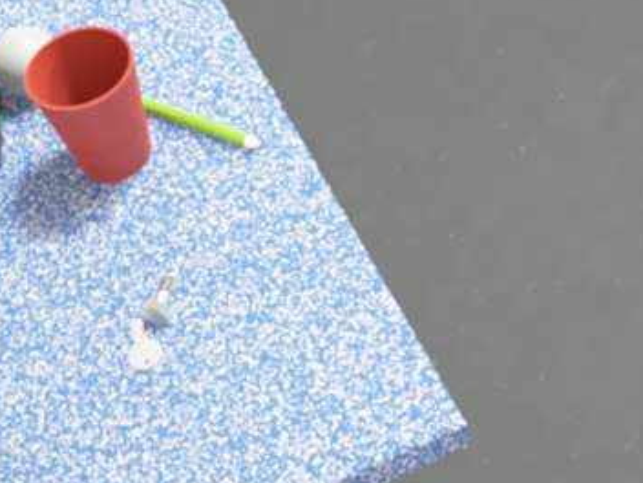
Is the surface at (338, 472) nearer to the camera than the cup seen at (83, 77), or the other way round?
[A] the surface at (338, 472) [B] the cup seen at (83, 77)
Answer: A
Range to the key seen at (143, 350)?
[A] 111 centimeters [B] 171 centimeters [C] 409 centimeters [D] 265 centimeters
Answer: A
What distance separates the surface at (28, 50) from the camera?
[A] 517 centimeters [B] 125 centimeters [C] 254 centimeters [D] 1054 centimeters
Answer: B
